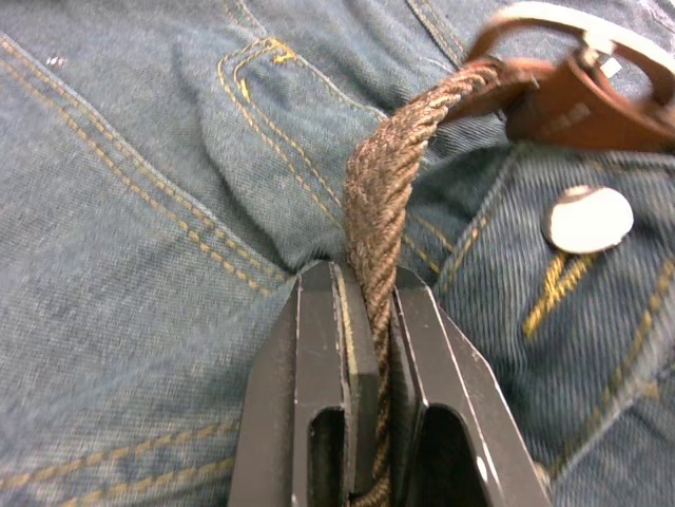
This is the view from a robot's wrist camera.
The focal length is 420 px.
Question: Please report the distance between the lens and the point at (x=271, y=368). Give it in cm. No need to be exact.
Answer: Depth: 6 centimeters.

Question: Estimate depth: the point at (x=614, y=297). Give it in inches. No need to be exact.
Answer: It's about 3 inches away.

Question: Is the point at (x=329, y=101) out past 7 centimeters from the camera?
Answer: Yes

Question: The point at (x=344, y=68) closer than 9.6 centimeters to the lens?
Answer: No

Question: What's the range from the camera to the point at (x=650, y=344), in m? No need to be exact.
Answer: 0.07 meters from the camera.

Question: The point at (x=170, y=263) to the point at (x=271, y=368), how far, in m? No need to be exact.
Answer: Somewhere around 0.07 meters.

